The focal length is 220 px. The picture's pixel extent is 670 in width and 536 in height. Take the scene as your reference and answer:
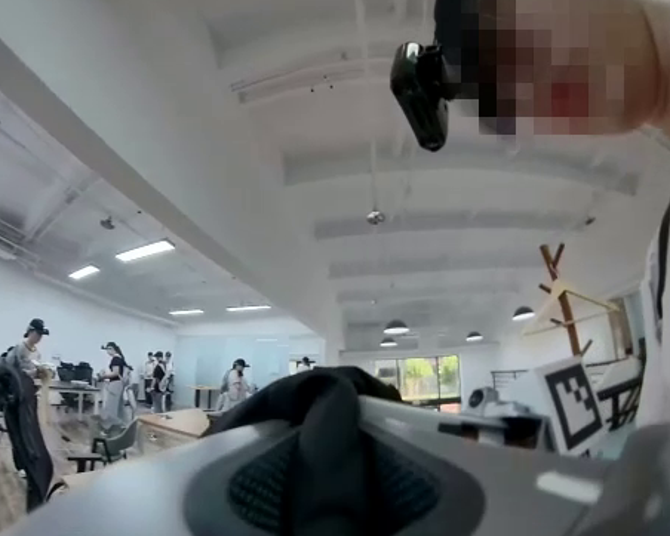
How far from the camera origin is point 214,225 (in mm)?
1396

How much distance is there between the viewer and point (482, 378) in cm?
556.6

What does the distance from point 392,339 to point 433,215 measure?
14.144ft

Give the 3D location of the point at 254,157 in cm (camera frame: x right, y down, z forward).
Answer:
(-76.9, -109.9, 205.9)

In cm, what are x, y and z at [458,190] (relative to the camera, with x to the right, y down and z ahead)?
(196.3, -129.2, 334.8)

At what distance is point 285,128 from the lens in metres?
2.288

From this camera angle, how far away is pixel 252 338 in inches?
233.69

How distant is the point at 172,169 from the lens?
102.8cm

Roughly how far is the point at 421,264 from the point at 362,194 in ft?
8.575

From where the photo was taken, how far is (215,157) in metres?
1.434

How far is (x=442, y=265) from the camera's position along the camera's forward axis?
5.151 m

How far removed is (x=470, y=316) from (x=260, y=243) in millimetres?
6690

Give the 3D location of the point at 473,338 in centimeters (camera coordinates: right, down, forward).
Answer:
(425.0, 201.3, 599.1)

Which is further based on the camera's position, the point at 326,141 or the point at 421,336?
the point at 421,336

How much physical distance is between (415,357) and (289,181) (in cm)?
609.5

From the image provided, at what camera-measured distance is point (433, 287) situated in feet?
20.357

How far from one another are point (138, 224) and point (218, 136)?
9.879ft

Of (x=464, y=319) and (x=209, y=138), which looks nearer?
(x=209, y=138)

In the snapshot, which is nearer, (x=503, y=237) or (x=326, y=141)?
(x=326, y=141)

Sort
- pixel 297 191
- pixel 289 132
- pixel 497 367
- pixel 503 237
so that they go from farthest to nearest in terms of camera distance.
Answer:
pixel 497 367, pixel 503 237, pixel 297 191, pixel 289 132

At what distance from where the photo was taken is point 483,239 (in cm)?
439.5

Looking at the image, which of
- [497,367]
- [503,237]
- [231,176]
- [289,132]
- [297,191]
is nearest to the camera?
[231,176]

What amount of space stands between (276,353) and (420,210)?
196.77 inches
